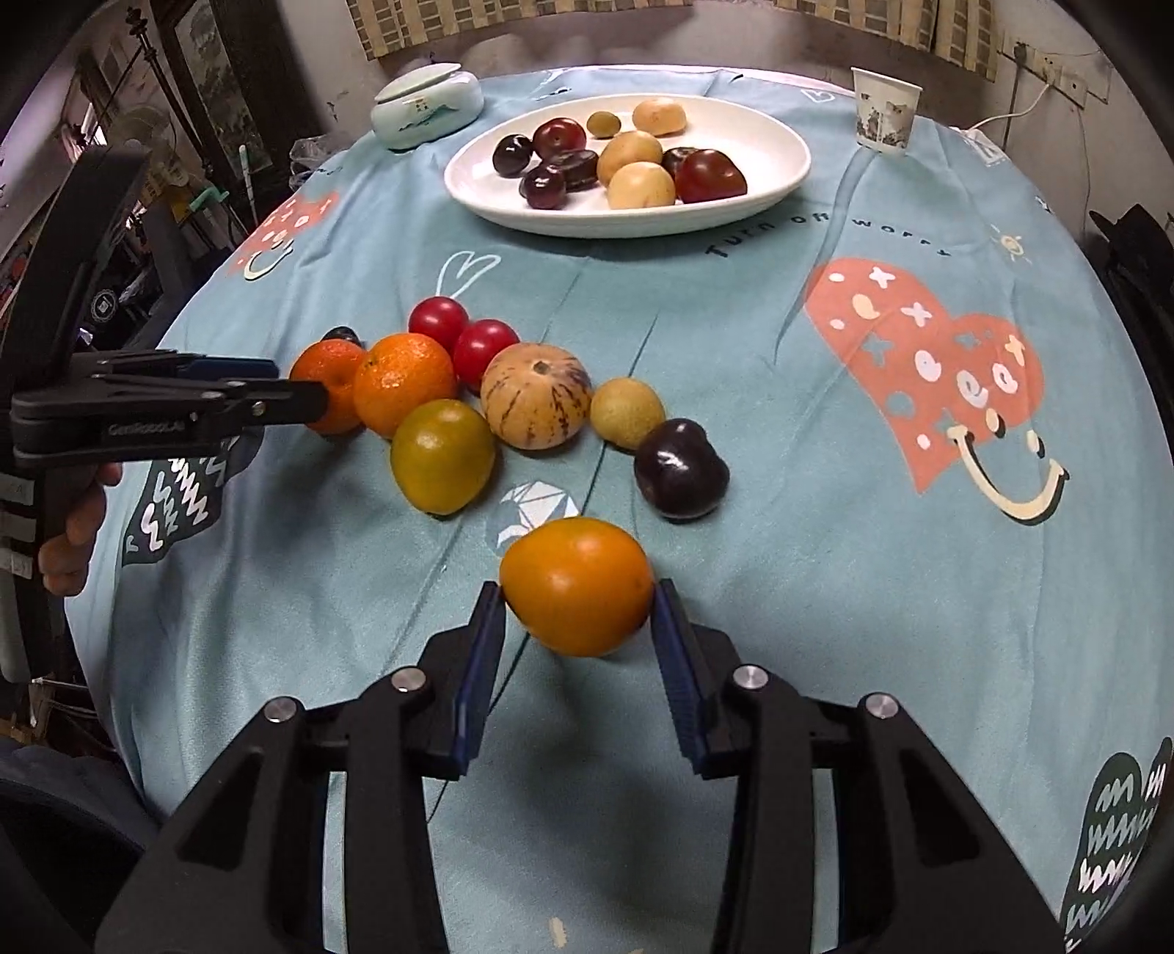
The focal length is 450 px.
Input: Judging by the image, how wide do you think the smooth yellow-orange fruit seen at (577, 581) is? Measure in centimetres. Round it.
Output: It's about 4 cm across.
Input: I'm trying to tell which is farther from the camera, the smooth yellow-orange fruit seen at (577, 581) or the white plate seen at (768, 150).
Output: The white plate is further away.
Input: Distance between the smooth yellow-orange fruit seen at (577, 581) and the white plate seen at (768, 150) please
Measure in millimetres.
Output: 330 mm or so.
